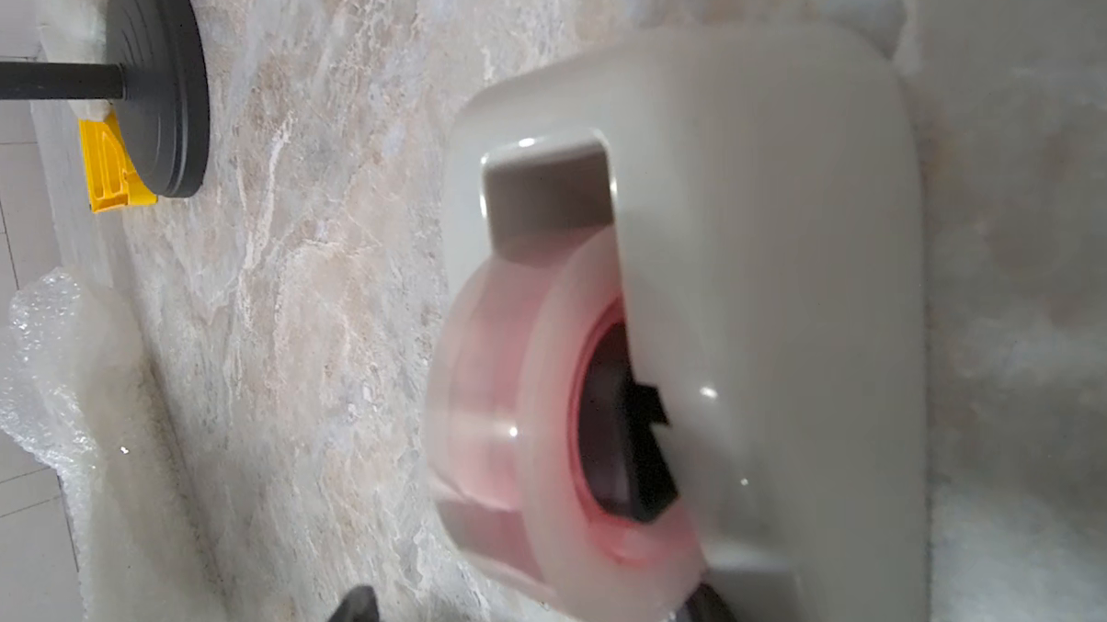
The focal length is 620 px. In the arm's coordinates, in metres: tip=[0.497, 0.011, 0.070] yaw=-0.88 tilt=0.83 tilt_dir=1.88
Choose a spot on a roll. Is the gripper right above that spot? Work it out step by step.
Roll: at (536, 309)
Where the gripper would land: (708, 475)
Offset right in the picture ≈ 0.008 m, after correcting for the viewing angle (in raw pixels, the point is left of the landing spot)
Offset up in the picture ≈ 0.047 m
Picture right, in the arm's axes = (cos(yaw), sin(yaw)) = (cos(-0.88), sin(-0.88)) = (0.637, -0.771)
Picture up, in the arm's axes = (-sin(yaw), cos(yaw)) = (0.771, 0.637)
Move = offset right * picture right + offset up * picture up = 0.008 * (0.637, -0.771) + 0.047 * (0.771, 0.637) = (0.041, 0.024) m
Target = tip + move = (0.497, 0.011) + (0.041, 0.024) = (0.538, 0.035) m
Length of the move = sqrt(0.041^2 + 0.024^2) = 0.048 m
Lined up (within 0.02 m)? 0.048 >= 0.02, so no
